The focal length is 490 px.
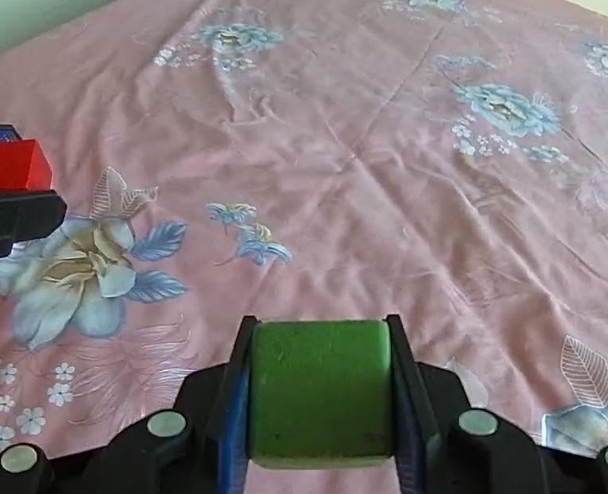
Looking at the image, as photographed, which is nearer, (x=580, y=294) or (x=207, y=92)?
(x=580, y=294)

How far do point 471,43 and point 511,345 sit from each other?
0.91 metres

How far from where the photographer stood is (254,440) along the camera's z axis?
91 mm

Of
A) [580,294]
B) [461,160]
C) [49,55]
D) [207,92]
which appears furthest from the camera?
[49,55]

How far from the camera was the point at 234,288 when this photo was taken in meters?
0.52

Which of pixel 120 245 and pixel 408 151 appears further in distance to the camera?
pixel 408 151

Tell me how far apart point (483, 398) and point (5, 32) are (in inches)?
88.24

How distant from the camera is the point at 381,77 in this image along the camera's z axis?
0.93 meters

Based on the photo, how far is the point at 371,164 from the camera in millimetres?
707

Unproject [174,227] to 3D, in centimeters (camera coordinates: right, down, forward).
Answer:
(-15.4, -2.2, 56.9)

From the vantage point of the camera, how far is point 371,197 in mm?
649

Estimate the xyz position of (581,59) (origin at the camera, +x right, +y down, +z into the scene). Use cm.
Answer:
(79.1, -52.5, 116.0)

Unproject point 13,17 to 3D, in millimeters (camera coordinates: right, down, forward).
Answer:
(-1304, -988, 1722)

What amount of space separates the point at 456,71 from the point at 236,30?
1.702ft

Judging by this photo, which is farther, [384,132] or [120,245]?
[384,132]

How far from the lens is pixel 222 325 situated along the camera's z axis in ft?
1.61

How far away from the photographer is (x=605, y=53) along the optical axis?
1.24 m

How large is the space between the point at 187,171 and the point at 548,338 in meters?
0.50

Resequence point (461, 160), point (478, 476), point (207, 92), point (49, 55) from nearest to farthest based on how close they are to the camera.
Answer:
1. point (478, 476)
2. point (461, 160)
3. point (207, 92)
4. point (49, 55)

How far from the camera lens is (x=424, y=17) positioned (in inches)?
48.56

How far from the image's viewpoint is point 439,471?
70 mm

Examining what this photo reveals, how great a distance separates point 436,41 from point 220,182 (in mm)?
761

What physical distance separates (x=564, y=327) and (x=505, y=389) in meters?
0.12
